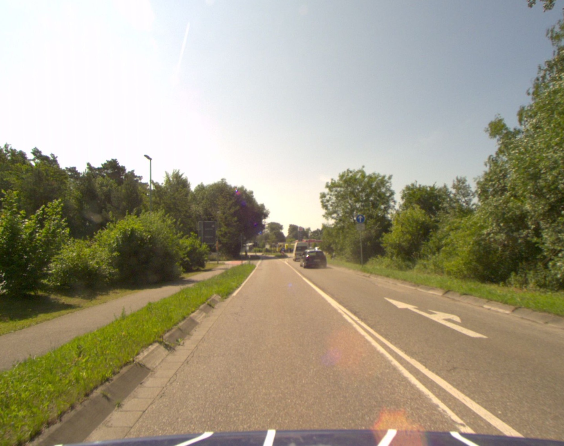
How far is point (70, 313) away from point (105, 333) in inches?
171

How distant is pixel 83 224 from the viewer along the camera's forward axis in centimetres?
5010

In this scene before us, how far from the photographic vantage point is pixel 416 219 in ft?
76.6

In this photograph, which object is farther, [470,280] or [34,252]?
[470,280]

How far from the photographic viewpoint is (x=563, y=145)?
37.2 feet

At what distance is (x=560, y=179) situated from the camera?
10.7 meters

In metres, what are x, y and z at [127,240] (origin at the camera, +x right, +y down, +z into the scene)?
(-7.87, 0.92, 17.76)

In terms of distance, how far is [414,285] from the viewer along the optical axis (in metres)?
13.3

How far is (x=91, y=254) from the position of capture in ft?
54.1

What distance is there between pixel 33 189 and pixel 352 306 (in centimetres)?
5071

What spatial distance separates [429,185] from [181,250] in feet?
96.6

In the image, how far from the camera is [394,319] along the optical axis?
7936 mm

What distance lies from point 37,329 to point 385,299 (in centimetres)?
942

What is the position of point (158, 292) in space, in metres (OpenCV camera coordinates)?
(-5.31, 3.02, 14.92)

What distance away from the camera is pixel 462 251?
1422 centimetres

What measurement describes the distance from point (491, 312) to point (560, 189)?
4.68 metres

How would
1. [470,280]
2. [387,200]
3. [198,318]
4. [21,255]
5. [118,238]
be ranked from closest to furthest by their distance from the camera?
[198,318], [21,255], [470,280], [118,238], [387,200]

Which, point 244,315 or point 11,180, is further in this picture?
point 11,180

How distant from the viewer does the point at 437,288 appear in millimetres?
12183

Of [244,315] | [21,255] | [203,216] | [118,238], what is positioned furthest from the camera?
[203,216]

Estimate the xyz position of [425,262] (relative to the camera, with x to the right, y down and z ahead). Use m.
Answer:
(7.85, 2.24, 19.70)

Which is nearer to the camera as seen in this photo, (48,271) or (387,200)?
(48,271)

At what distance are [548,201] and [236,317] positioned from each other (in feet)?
35.1
